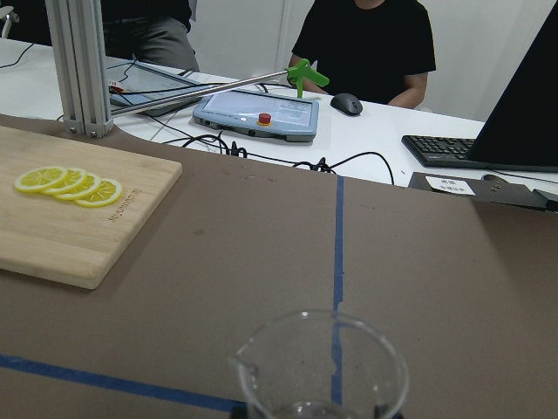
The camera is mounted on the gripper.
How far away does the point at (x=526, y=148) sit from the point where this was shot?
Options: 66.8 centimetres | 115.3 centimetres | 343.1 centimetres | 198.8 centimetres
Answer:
66.8 centimetres
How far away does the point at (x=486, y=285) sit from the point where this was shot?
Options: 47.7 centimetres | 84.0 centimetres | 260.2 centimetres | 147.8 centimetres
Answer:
47.7 centimetres
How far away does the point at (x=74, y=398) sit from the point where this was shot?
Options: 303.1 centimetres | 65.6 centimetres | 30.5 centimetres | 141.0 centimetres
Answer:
30.5 centimetres
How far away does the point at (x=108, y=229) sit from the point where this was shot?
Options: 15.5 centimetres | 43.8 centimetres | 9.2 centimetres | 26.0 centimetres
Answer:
43.8 centimetres
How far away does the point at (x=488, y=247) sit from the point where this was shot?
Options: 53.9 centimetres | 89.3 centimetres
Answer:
53.9 centimetres
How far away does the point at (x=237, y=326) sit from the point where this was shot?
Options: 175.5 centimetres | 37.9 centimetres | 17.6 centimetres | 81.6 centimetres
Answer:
37.9 centimetres
